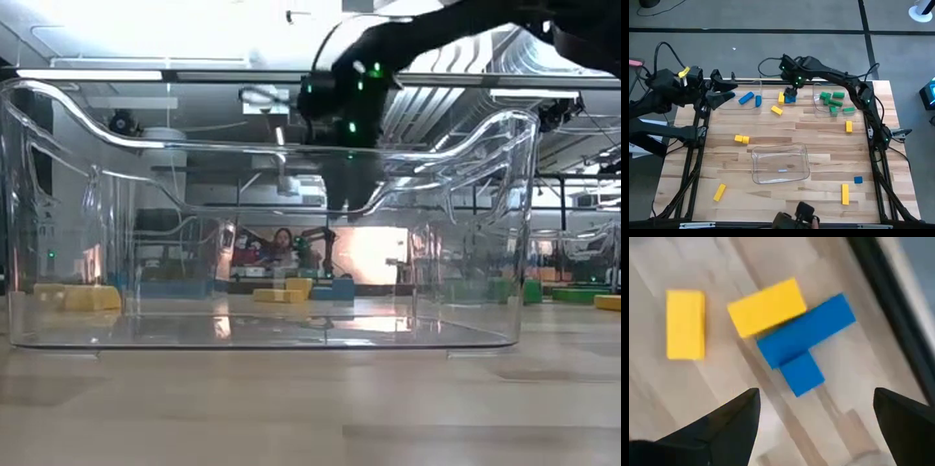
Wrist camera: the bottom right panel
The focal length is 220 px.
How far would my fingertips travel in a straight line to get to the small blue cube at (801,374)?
8.2 cm
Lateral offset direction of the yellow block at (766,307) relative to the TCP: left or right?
left
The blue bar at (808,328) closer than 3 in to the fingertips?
nope
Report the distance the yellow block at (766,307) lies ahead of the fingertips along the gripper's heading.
9.1 cm
